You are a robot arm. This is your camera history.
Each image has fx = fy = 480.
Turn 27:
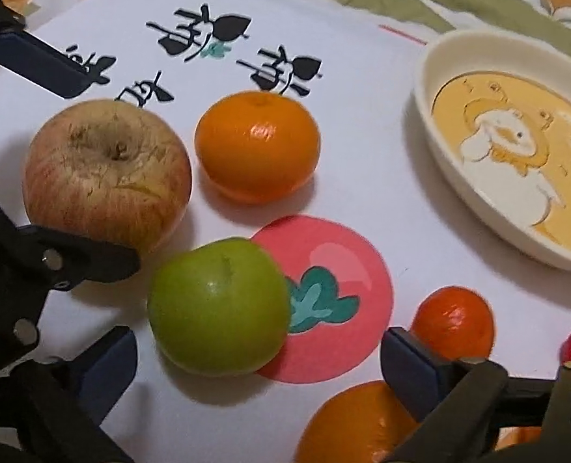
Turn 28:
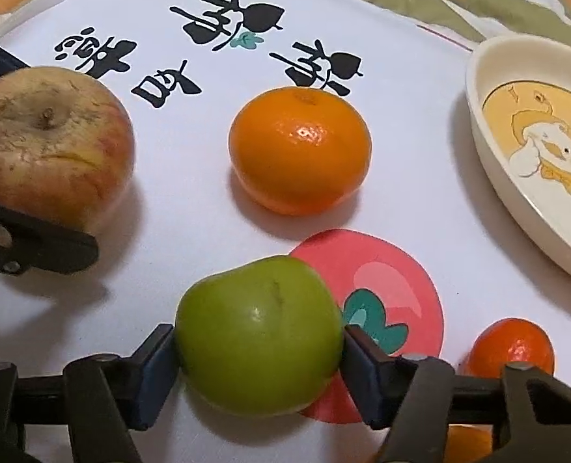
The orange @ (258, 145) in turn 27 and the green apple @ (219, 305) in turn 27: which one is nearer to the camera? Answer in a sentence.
When the orange @ (258, 145) in turn 27 and the green apple @ (219, 305) in turn 27 are compared by distance to the camera, the closer is the green apple.
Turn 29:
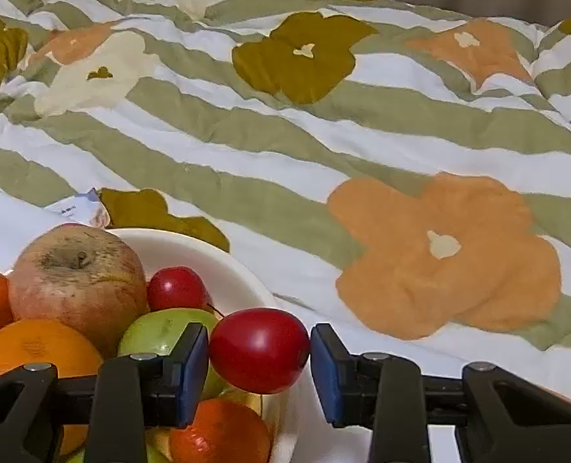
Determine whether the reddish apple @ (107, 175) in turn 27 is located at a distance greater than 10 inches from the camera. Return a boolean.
false
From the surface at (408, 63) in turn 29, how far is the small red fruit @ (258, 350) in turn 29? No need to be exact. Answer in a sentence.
Between the surface at (408, 63) in turn 29 and the small red fruit @ (258, 350) in turn 29, the distance is 26 inches.
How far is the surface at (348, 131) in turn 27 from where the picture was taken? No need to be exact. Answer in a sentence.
The surface at (348, 131) in turn 27 has a depth from the camera of 11 inches.
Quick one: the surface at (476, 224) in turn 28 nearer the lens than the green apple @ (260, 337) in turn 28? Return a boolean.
false
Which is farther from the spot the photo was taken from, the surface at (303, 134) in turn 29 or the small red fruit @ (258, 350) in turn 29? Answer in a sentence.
For the surface at (303, 134) in turn 29 versus the small red fruit @ (258, 350) in turn 29, the deeper object is the surface at (303, 134) in turn 29.
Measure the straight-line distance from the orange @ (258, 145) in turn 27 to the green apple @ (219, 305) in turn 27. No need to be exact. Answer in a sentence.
The segment joining the orange @ (258, 145) in turn 27 and the green apple @ (219, 305) in turn 27 has a length of 3 inches.
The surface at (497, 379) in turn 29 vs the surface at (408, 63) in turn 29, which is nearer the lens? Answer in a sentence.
Of the surface at (497, 379) in turn 29 and the surface at (408, 63) in turn 29, nearest the camera position is the surface at (497, 379) in turn 29.
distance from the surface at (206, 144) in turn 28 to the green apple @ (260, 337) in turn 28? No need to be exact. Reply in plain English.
Straight-line distance, the surface at (206, 144) in turn 28 to the green apple @ (260, 337) in turn 28: 5 inches.
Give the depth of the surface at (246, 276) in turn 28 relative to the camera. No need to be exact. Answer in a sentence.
In camera coordinates, the surface at (246, 276) in turn 28 has a depth of 5 inches.
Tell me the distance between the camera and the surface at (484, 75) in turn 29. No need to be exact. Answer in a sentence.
Judging by eye, the surface at (484, 75) in turn 29 is 30 inches from the camera.
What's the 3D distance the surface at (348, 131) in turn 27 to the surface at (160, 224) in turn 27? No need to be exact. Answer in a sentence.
A string stretched from the surface at (348, 131) in turn 27 to the surface at (160, 224) in turn 27 would measure 5 inches.
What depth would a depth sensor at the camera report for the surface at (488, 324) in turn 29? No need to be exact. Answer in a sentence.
The distance from the camera to the surface at (488, 324) in turn 29 is 18 inches.
